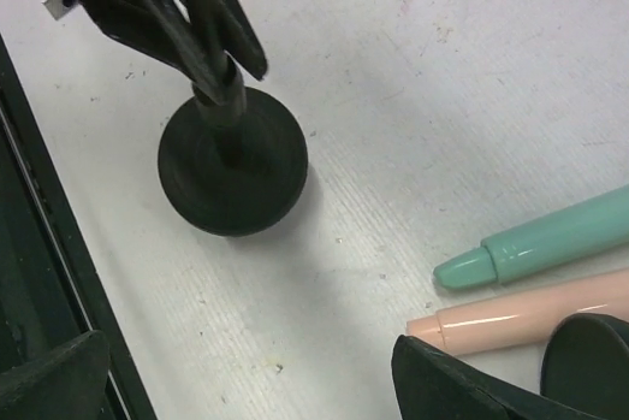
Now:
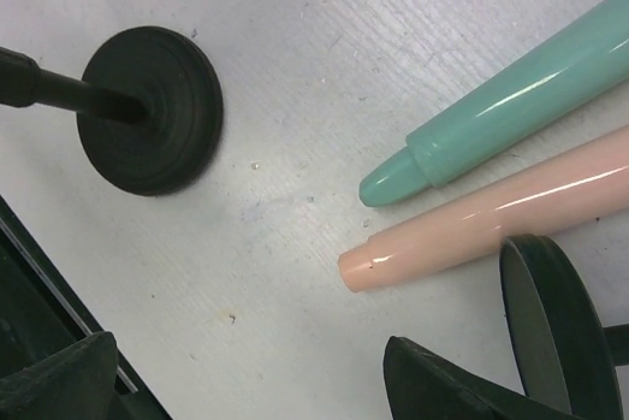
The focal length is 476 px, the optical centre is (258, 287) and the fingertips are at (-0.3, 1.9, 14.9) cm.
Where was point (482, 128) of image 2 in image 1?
[551, 240]
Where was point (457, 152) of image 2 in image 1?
[528, 255]
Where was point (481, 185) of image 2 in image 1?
[541, 285]
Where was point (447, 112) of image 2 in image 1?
[520, 226]
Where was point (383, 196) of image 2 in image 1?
[456, 279]
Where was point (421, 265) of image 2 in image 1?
[484, 338]
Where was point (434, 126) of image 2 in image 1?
[511, 234]
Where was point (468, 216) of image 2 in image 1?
[528, 305]
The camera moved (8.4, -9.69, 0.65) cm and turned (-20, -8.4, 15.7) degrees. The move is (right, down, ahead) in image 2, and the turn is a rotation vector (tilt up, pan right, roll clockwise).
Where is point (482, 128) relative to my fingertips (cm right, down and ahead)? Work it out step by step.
In image 1: (551, 240)
Lens distortion: small
With the camera's turn undone = (551, 240) rotated by (20, 8.4, -15.7) degrees = (655, -73)
Shift in y = -73 - 128 = -201 px
Pixels from centre = -73 - 287 = -360 px
Depth = (focal length * move down - pixels from centre * move ahead) / shift = (476 * (-9.69) - (-360) * 0.65) / (-201) = (-4612.44 - (-234)) / (-201) = -4378.44 / (-201) = 21.8 cm
Right of the camera ~ 10.4 cm
Down from the camera ~ -7.4 cm
From the fingertips = (right, down, depth) - fingertips = (10.4, -7.4, 21.8) - (-0.3, 1.9, 14.9) = (10.7, -9.3, 6.9) cm
Between the fingers? no
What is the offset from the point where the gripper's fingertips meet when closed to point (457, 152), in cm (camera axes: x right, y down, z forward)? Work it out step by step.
In image 1: (528, 255)
Lens distortion: small
With the camera's turn undone = (528, 255) rotated by (20, 8.4, -15.7) degrees = (623, -41)
Shift in y = -41 - 152 = -193 px
Pixels from centre = -41 - 287 = -328 px
Depth = (focal length * move down - pixels from centre * move ahead) / shift = (476 * (-9.69) - (-328) * 0.65) / (-193) = (-4612.44 - (-213.2)) / (-193) = -4399.24 / (-193) = 22.8 cm
Right of the camera = (x - centre x) * depth / focal length = (457 - 258) * 22.8 / 476 = 9.5 cm
Down from the camera = (y - centre y) * depth / focal length = (152 - 287) * 22.8 / 476 = -6.5 cm
From the fingertips = (right, down, depth) - fingertips = (9.5, -6.5, 22.8) - (-0.3, 1.9, 14.9) = (9.8, -8.4, 7.9) cm
Between the fingers? no
